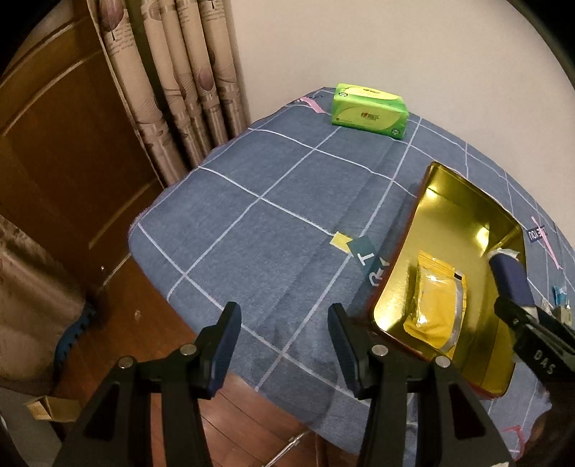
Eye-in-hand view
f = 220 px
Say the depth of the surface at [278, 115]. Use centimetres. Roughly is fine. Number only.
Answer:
37
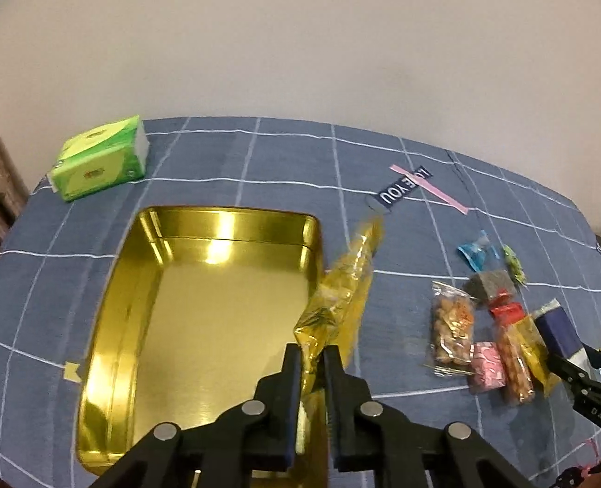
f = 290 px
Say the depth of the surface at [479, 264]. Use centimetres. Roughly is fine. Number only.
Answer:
30
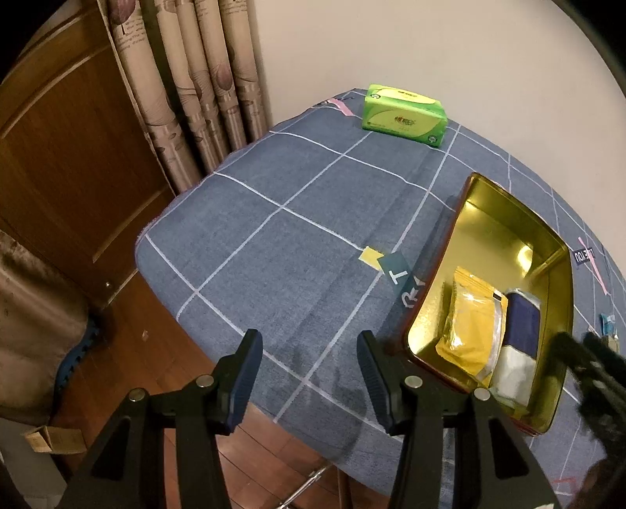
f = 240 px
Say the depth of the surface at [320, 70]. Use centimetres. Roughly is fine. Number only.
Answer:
48
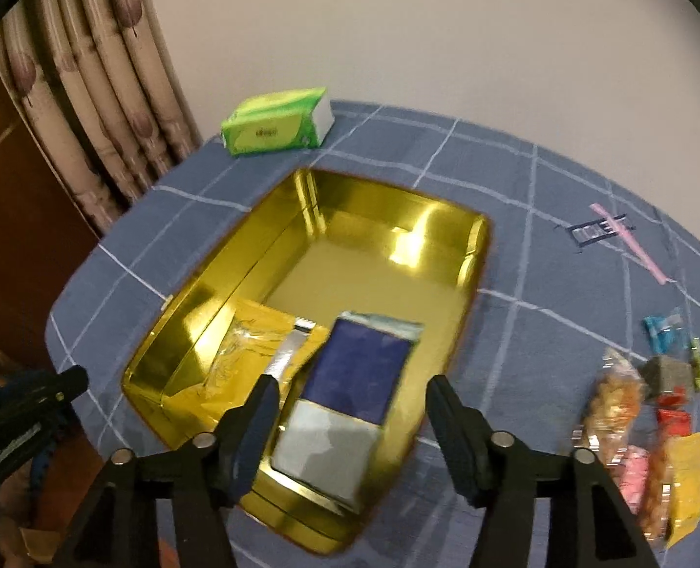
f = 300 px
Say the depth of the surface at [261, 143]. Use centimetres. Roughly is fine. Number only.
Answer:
36
